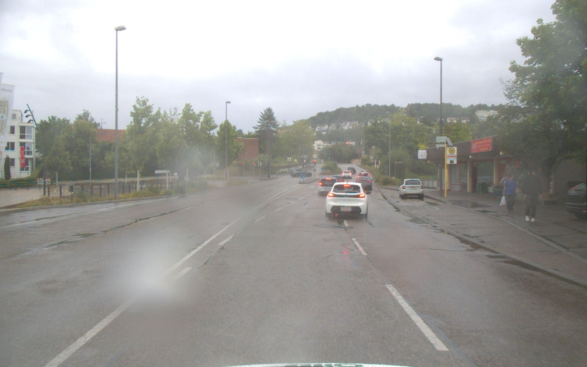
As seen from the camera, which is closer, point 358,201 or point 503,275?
point 503,275

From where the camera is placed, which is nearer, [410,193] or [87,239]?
[87,239]

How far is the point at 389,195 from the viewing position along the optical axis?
135ft

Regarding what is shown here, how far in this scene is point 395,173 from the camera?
7380cm

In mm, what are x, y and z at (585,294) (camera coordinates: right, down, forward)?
(4157, 1575, 7139)

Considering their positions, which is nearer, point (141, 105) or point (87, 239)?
point (87, 239)

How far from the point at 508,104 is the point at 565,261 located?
2127cm

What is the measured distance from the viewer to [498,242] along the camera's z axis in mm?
12727

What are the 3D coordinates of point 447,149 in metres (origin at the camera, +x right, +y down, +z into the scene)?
(11.04, -2.19, 36.49)

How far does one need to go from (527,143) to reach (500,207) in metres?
4.72

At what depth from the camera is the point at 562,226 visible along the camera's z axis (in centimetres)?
1543

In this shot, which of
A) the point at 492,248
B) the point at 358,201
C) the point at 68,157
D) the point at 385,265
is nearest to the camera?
the point at 385,265

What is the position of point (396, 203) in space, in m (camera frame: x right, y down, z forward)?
(6.15, 1.36, 30.85)

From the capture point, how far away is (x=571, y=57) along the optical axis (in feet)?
67.5

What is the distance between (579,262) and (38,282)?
9.60 metres

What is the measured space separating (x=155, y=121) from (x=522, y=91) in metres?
23.1

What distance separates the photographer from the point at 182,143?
128 feet

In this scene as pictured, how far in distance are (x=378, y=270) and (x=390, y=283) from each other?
1.12 metres

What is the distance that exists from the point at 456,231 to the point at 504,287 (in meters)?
8.16

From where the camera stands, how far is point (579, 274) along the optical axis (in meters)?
8.61

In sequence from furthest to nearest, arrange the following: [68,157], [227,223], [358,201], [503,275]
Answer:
[68,157]
[358,201]
[227,223]
[503,275]

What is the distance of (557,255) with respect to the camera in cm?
1054

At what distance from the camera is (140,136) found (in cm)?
3305
